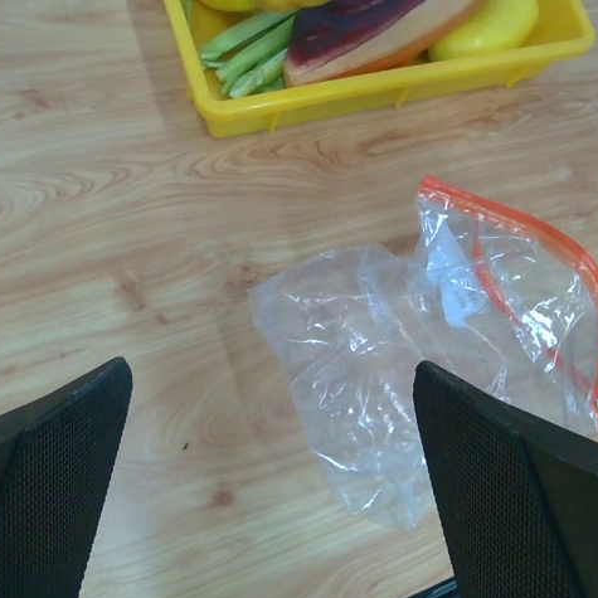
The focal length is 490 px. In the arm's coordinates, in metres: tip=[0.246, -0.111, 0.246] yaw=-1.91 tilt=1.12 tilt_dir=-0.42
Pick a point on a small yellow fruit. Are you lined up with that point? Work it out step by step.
Small yellow fruit: pixel (502, 24)
Spot straight below the gripper: (223, 407)
Gap right in the image ≈ 0.232 m
Gap up in the image ≈ 0.330 m
Image right, in the arm's axes = (cos(yaw), sin(yaw)) = (cos(-1.91), sin(-1.91)) = (-0.333, -0.943)
Image up, in the arm's axes = (-sin(yaw), cos(yaw)) = (0.943, -0.333)
Move = gap right × image right + gap up × image up = 0.232 × (-0.333, -0.943) + 0.330 × (0.943, -0.333) = (0.234, -0.329) m
Goal = tip + move = (0.246, -0.111) + (0.234, -0.329) = (0.480, -0.440) m
Length of the move = √(0.234² + (-0.329)²) = 0.404 m
Lined up (within 0.02 m)? 0.404 ≥ 0.02, so no
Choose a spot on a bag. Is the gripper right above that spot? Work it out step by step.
Bag: pixel (365, 324)
Spot straight below the gripper: (223, 407)
Gap right in the image ≈ 0.111 m
Gap up in the image ≈ 0.067 m
Image right, in the arm's axes = (cos(yaw), sin(yaw)) = (cos(-1.91), sin(-1.91)) = (-0.333, -0.943)
Image up, in the arm's axes = (-sin(yaw), cos(yaw)) = (0.943, -0.333)
Move = gap right × image right + gap up × image up = 0.111 × (-0.333, -0.943) + 0.067 × (0.943, -0.333) = (0.026, -0.127) m
Goal = tip + move = (0.246, -0.111) + (0.026, -0.127) = (0.272, -0.238) m
Length of the move = √(0.026² + (-0.127)²) = 0.130 m
Lined up (within 0.02 m)? 0.130 ≥ 0.02, so no
